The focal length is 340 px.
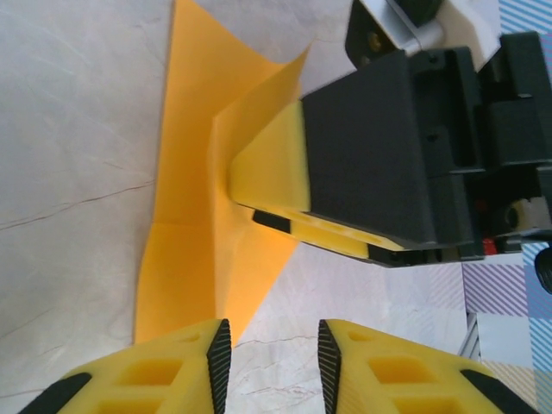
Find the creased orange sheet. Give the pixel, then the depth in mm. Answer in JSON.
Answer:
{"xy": [185, 225], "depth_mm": 139}

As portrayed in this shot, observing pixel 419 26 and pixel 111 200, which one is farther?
pixel 419 26

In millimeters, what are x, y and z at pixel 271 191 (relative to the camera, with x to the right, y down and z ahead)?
(0, -6, 111)

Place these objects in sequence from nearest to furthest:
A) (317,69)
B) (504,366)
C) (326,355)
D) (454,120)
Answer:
(326,355), (454,120), (317,69), (504,366)

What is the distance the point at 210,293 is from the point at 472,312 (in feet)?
1.93

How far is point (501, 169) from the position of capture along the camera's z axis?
97 mm

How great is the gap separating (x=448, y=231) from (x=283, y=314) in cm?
11.1

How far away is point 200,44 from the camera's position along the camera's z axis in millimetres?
151

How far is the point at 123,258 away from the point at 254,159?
57mm

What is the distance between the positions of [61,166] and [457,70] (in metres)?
0.13

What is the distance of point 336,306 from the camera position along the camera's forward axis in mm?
228

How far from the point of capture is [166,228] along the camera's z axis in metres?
0.13

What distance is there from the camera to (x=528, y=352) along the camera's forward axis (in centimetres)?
53.8

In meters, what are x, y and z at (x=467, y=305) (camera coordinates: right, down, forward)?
(0.340, 0.169, 0.583)

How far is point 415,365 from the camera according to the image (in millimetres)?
67

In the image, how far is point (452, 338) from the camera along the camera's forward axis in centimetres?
46.3

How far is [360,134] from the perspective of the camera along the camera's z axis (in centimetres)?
10.0

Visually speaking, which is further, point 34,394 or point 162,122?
point 162,122
